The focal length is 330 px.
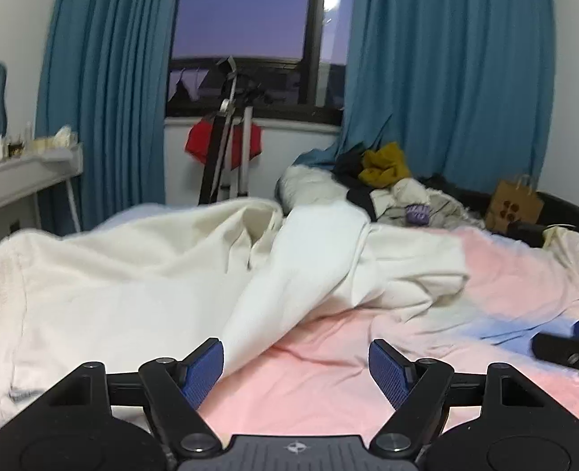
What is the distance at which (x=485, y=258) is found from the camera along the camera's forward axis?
0.722 m

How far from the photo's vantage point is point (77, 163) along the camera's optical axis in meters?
1.622

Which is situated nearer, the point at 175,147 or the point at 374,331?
the point at 374,331

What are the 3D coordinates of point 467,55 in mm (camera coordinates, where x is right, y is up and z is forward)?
(1036, 1105, 1603)

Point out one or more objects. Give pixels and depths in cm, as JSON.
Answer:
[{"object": "pink-and-blue bedsheet", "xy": [338, 363], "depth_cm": 36.2}]

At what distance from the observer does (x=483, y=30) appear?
158.2 centimetres

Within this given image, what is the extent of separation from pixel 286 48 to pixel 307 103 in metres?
0.406

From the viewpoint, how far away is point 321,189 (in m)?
1.467

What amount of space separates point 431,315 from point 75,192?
218.3cm

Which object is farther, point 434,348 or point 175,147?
point 175,147

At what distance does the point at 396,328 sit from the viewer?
43.1 centimetres

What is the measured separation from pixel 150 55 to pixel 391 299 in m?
1.980

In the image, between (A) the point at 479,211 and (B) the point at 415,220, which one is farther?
(A) the point at 479,211

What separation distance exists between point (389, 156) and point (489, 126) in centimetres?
82.9

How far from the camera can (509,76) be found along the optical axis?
5.355 feet

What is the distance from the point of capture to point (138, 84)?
5.745 ft

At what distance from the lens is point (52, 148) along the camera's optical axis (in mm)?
1376

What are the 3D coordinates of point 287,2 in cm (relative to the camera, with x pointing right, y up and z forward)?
(-3.2, 154.1, 183.2)
